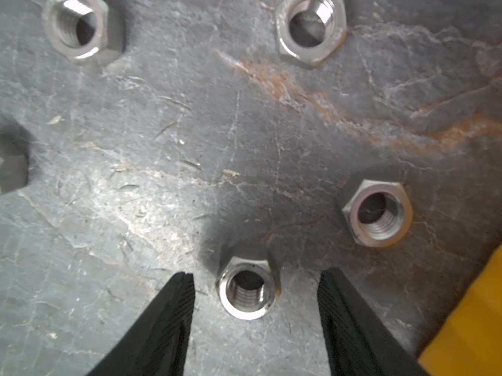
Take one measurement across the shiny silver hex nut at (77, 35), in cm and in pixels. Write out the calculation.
Real span ≈ 2.3 cm
Edges: (64, 55), (102, 0)
Span in pixels = √((102 − 64)² + (55 − 0)²) = 67 px
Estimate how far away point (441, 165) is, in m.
0.101
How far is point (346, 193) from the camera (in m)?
0.098
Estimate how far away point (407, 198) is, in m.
0.092
